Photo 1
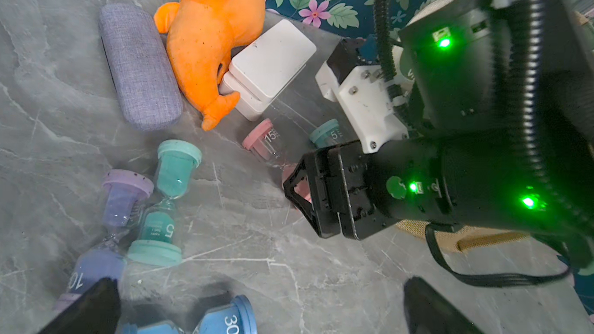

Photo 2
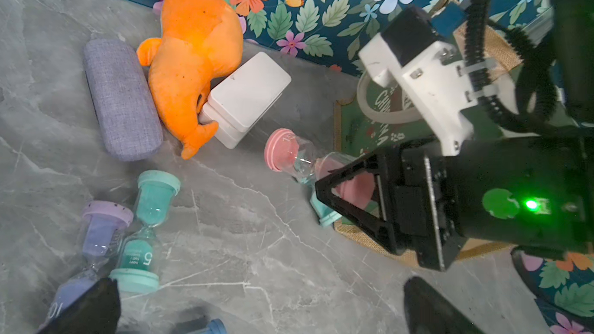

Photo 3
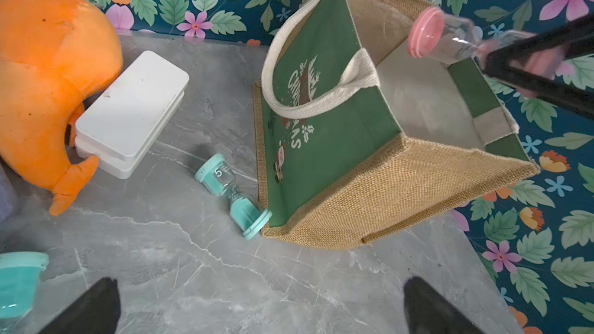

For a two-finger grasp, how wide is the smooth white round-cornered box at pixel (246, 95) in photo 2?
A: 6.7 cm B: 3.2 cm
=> A
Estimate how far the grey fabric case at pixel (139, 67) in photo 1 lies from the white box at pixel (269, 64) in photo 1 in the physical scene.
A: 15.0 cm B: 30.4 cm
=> A
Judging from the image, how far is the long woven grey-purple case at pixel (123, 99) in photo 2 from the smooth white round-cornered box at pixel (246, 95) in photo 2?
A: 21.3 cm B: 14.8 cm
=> B
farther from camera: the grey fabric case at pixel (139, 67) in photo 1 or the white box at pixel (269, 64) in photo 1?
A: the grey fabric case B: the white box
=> B
